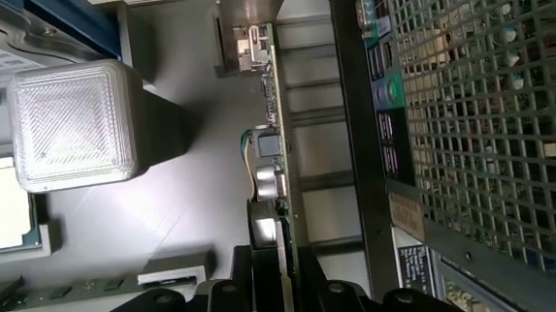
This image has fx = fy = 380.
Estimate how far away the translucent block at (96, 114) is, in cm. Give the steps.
True size ≈ 2.9 cm
Opposite edges: (89, 63), (107, 183)
Size in pixels = √((107 - 89)² + (183 - 63)²) = 121 px
Depth = focal length · true size / size in pixels = 380 · 2.9 / 121 = 9.1 cm
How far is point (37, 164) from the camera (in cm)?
8.9
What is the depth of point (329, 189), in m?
0.231
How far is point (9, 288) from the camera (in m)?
0.214
